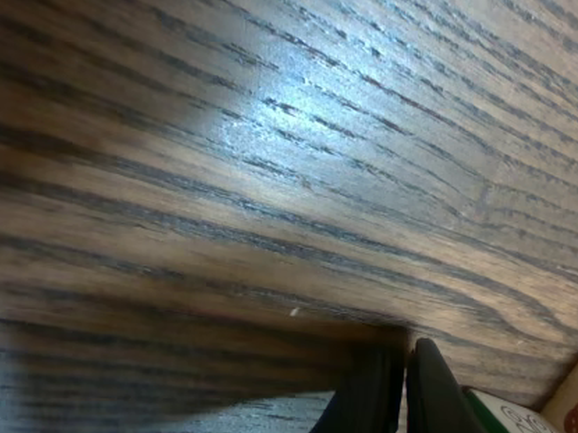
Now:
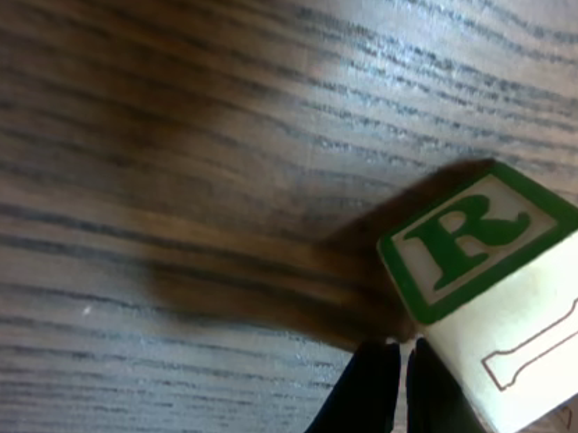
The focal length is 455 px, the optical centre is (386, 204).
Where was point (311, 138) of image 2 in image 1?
[500, 156]
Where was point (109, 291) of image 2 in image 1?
[316, 293]
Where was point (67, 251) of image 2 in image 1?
[293, 251]
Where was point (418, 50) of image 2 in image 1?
out of view
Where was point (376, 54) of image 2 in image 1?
[555, 91]
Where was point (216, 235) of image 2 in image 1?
[414, 240]
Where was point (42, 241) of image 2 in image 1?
[274, 241]
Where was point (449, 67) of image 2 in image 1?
out of view
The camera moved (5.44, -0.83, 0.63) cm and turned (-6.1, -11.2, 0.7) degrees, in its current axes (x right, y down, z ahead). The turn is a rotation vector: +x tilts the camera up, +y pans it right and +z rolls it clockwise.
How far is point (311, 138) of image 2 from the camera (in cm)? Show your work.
Same point in image 1: (500, 156)
Lens distortion: small
Without the rotation = (500, 156) rotated by (6.1, 11.2, -0.7) degrees = (603, 99)
Parallax in x = 603 - 311 = 292 px
Pixels from centre = 603 - 386 = 217 px
Depth = (focal length * move right - pixels from centre * move ahead) / parallax = (455 * 5.44 - 217 * 0.63) / 292 = (2475.2 - 136.71) / 292 = 2338.49 / 292 = 8.0 cm
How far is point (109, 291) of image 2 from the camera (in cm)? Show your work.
Same point in image 1: (316, 293)
Lens distortion: small
Without the rotation = (316, 293) rotated by (6.1, 11.2, -0.7) degrees = (407, 243)
Parallax in x = 407 - 109 = 298 px
Pixels from centre = 407 - 386 = 21 px
Depth = (focal length * move right - pixels from centre * move ahead) / parallax = (455 * 5.44 - 21 * 0.63) / 298 = (2475.2 - 13.23) / 298 = 2461.97 / 298 = 8.3 cm
